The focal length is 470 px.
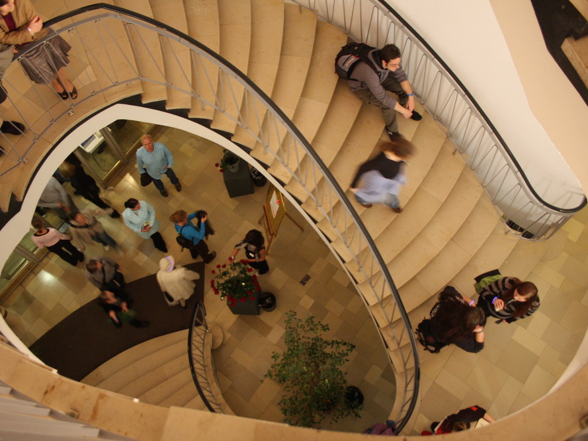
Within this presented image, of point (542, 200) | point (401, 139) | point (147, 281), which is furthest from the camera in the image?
point (147, 281)

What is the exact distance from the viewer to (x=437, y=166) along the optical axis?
6522 millimetres

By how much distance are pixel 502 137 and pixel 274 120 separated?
10.5ft

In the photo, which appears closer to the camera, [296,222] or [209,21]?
[209,21]

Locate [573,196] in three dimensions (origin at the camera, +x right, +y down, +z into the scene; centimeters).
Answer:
(377, -33, 643)

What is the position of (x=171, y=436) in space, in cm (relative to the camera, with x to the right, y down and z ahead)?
(-77, 137, 297)

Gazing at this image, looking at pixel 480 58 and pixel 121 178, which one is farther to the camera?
pixel 121 178

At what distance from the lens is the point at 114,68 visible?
566 centimetres

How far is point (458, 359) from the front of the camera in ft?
19.2

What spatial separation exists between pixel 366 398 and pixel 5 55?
618cm

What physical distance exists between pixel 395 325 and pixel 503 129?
302 centimetres

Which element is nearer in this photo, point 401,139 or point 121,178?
point 401,139

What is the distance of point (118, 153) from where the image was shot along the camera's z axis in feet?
28.7

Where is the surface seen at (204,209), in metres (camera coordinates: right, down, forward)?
(-1.62, -0.19, 8.50)

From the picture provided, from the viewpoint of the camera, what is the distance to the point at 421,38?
5994mm

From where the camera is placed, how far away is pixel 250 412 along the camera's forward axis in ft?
23.2

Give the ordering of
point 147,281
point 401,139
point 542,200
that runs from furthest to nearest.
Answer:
point 147,281, point 542,200, point 401,139

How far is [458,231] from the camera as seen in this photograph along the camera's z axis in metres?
6.45

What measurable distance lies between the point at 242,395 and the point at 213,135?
155 inches

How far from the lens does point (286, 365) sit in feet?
20.1

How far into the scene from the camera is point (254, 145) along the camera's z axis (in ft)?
19.9

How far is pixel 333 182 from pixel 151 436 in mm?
2788

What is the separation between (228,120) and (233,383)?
4.03 meters
